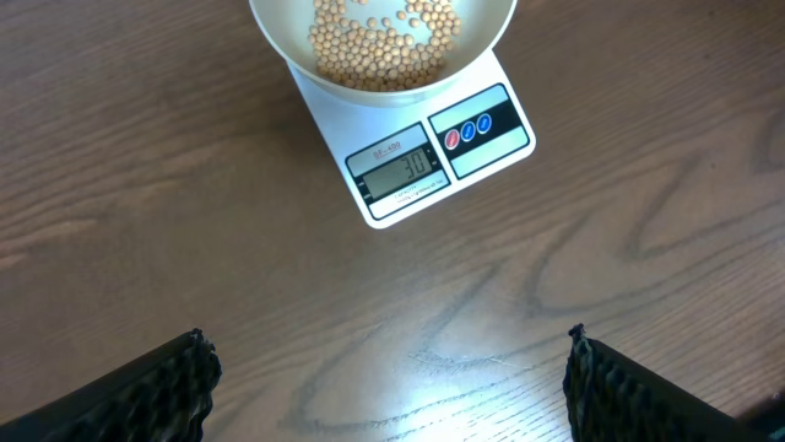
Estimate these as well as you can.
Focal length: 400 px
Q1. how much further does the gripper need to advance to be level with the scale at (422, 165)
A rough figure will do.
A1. 23 cm

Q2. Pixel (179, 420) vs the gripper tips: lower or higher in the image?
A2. lower

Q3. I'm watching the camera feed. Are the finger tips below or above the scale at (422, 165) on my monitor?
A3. below

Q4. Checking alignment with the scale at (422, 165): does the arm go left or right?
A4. right

